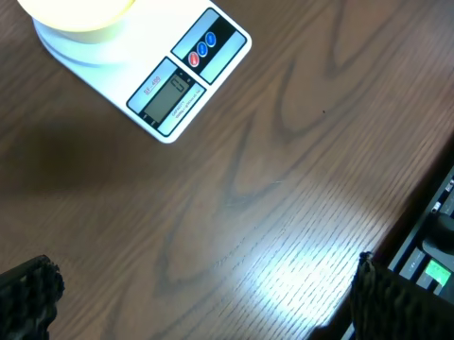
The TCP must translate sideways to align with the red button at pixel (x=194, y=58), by 1.5cm to the left.
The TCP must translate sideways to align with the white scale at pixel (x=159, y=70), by 5.2cm to the left.
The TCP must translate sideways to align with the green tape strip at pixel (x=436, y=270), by 24.1cm to the right.
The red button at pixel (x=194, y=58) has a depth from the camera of 32.5cm.
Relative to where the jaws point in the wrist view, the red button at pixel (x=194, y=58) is 3.6cm up.
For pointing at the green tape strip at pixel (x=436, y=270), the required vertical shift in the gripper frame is down.
